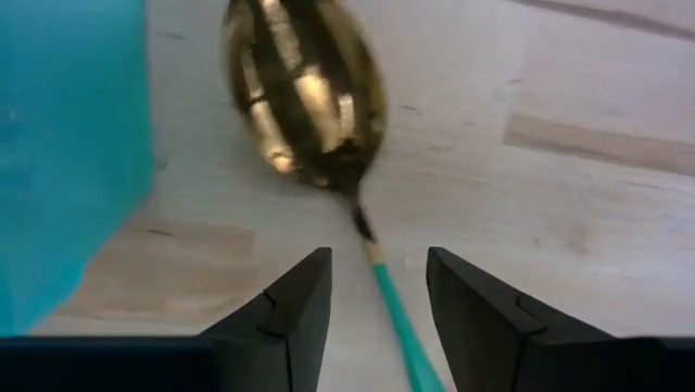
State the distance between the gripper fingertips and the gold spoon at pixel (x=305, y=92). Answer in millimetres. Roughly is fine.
About 55 mm.
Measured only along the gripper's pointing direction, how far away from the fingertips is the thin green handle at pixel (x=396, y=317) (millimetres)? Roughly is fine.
About 20 mm.
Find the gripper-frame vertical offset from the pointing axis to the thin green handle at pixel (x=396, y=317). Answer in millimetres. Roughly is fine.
Down by 38 mm.
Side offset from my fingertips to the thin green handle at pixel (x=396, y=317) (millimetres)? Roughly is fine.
Right by 9 mm.
